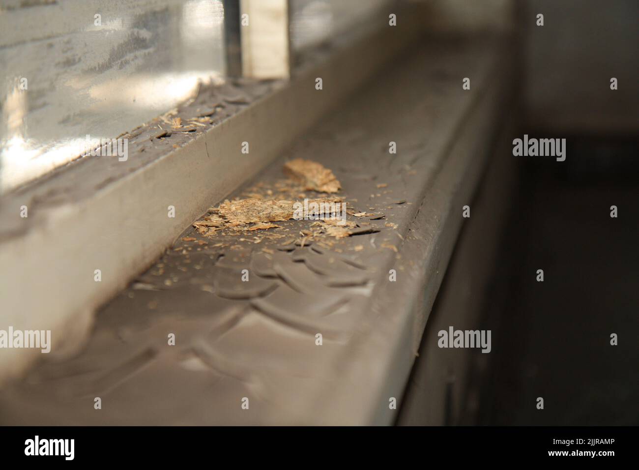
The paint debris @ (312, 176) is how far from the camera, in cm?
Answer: 37.6 centimeters
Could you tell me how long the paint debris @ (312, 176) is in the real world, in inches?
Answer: 0.9 inches
